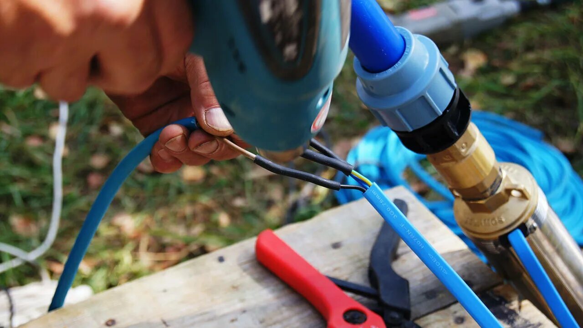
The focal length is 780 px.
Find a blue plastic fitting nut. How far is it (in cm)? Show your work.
Pixel: (408, 86)
Edges: (372, 113), (445, 59)
Size in pixels = √((445 − 372)² + (113 − 59)²) = 91 px
Real size ≈ 7.5 cm
Depth = focal length × real size / size in pixels = 780 × 7.5 / 91 = 64.3 cm
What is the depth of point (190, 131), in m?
0.701
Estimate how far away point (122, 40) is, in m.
0.491
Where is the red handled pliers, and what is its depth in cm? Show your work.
Pixel: (333, 294)
Edges: (256, 257), (408, 301)
Size in pixels = √((408 − 256)² + (301 − 257)²) = 158 px
Real size ≈ 15.2 cm
Depth = focal length × real size / size in pixels = 780 × 15.2 / 158 = 75.0 cm
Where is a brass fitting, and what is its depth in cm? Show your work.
Pixel: (499, 205)
Edges: (463, 232), (534, 180)
Size in pixels = √((534 − 463)² + (232 − 180)²) = 88 px
Real size ≈ 8.0 cm
Depth = focal length × real size / size in pixels = 780 × 8.0 / 88 = 70.9 cm
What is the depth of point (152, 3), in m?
0.487
